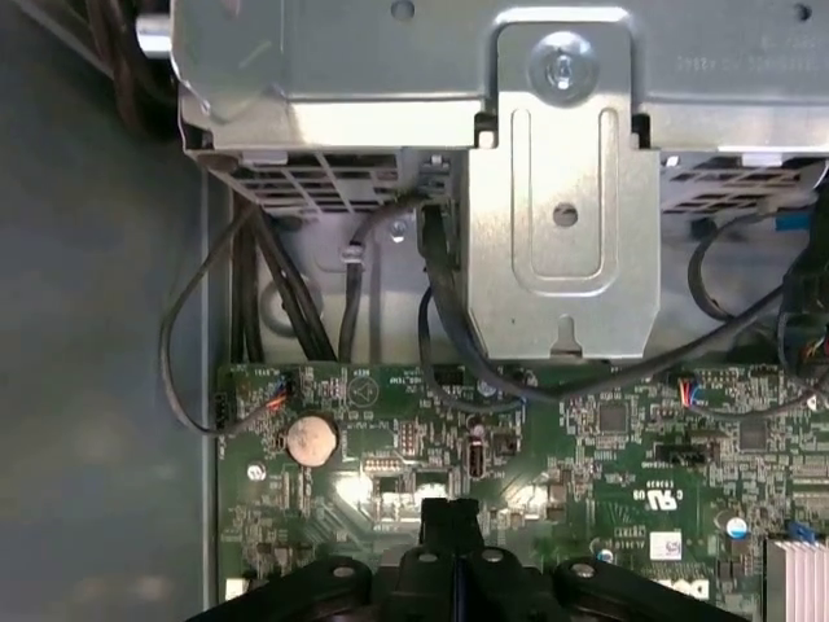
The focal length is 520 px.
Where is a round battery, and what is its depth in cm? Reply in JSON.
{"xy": [312, 442], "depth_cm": 20.4}
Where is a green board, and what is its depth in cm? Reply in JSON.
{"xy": [609, 442], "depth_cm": 21.0}
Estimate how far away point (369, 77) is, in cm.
12.8
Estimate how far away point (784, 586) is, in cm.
20.1
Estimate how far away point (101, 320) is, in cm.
13.4
